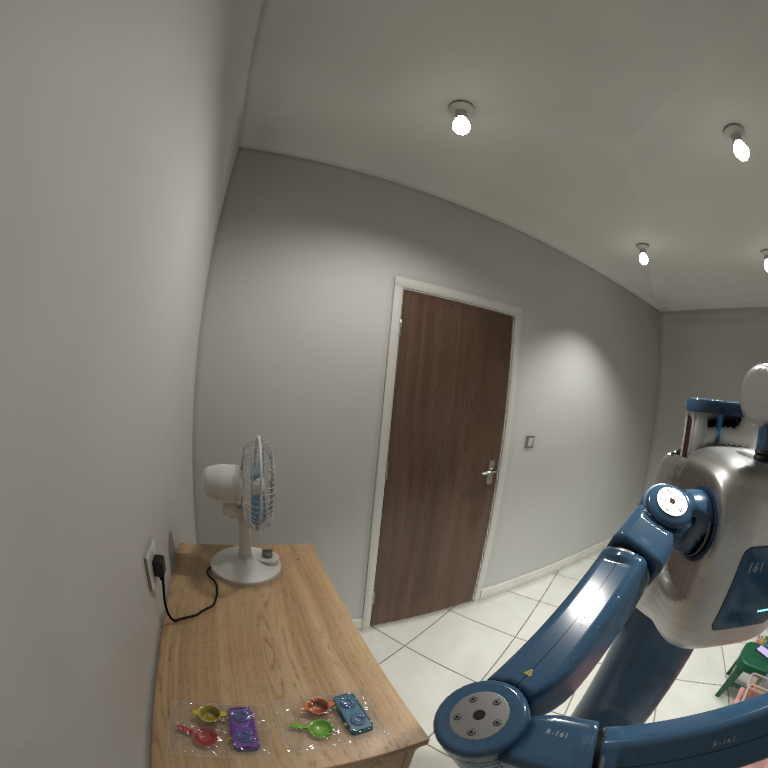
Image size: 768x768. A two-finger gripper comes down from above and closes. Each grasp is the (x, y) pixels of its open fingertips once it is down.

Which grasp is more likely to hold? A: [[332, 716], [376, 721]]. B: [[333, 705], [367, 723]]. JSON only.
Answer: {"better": "A", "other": "too_narrow"}

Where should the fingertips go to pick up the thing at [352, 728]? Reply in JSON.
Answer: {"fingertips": [[331, 721], [367, 708]]}

